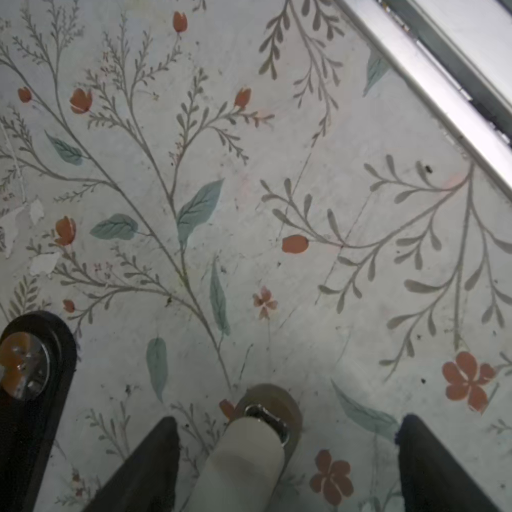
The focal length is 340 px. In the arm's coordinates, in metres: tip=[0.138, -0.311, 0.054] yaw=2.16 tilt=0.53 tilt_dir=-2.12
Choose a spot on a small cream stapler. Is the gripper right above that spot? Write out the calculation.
Small cream stapler: pixel (243, 467)
Going straight down, the gripper lands at: (310, 377)
Error right in the picture ~ -0.015 m
Error up in the picture ~ -0.013 m
Picture right, in the arm's axes = (cos(yaw), sin(yaw)) = (cos(2.16), sin(2.16)) = (-0.556, 0.831)
Picture up, in the arm's axes = (-sin(yaw), cos(yaw)) = (-0.831, -0.556)
Move = error right * picture right + error up * picture up = -0.015 * (-0.556, 0.831) + (-0.013) * (-0.831, -0.556) = (0.019, -0.005) m
Target = tip + move = (0.138, -0.311) + (0.019, -0.005) = (0.157, -0.316) m
Length of the move = sqrt(0.019**2 + (-0.005)**2) = 0.01965 m
Lined up (within 0.02 m)? 0.01965 < 0.02, so yes
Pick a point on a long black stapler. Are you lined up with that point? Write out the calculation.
Long black stapler: pixel (27, 411)
Going straight down, the gripper lands at: (310, 377)
Error right in the picture ~ -0.129 m
Error up in the picture ~ -0.020 m
Picture right, in the arm's axes = (cos(yaw), sin(yaw)) = (cos(2.16), sin(2.16)) = (-0.556, 0.831)
Picture up, in the arm's axes = (-sin(yaw), cos(yaw)) = (-0.831, -0.556)
Move = error right * picture right + error up * picture up = -0.129 * (-0.556, 0.831) + (-0.020) * (-0.831, -0.556) = (0.088, -0.096) m
Target = tip + move = (0.138, -0.311) + (0.088, -0.096) = (0.226, -0.407) m
Length of the move = sqrt(0.088**2 + (-0.096)**2) = 0.130 m
Lined up (within 0.02 m)? 0.130 >= 0.02, so no
